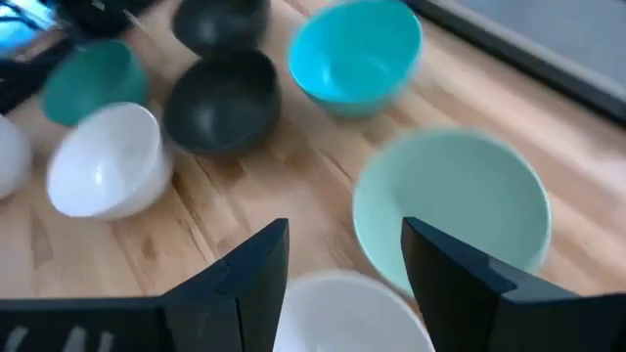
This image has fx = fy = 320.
Of the mint bowl seen at x=450, y=209 and the white bowl seen at x=342, y=313, the manipulator's fingertips sit nearer to the white bowl.
